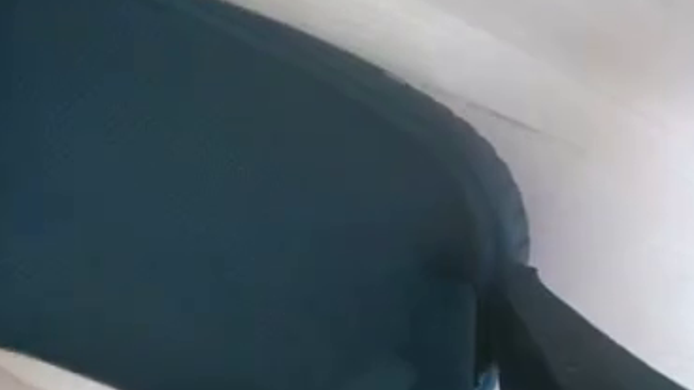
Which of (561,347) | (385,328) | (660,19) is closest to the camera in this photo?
(561,347)

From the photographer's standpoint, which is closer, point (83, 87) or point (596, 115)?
point (596, 115)

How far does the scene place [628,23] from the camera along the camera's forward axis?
113mm

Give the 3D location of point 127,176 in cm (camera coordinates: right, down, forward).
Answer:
(-5.0, -0.4, 14.9)

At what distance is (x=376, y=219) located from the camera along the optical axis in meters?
0.132

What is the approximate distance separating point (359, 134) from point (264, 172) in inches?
0.93

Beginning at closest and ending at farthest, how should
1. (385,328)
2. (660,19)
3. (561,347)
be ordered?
(561,347)
(660,19)
(385,328)

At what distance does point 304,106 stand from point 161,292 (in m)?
0.058

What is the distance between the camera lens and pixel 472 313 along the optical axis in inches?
3.27

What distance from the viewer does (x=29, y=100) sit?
15.4cm

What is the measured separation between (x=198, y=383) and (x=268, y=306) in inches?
1.13

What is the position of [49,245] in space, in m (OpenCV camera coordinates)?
(-0.071, 0.012, 0.160)

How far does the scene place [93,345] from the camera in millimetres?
162

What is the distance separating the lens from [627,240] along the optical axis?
0.121 m

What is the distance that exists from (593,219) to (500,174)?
0.071 ft

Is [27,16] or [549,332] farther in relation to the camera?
[27,16]

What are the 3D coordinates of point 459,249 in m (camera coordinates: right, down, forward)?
(0.024, 0.011, 0.126)

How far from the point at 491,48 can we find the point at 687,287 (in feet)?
0.211

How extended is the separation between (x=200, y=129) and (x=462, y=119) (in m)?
0.058

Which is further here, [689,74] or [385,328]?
[385,328]

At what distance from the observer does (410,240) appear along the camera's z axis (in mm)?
130

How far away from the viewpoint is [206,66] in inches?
5.44

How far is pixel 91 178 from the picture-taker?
6.00 inches
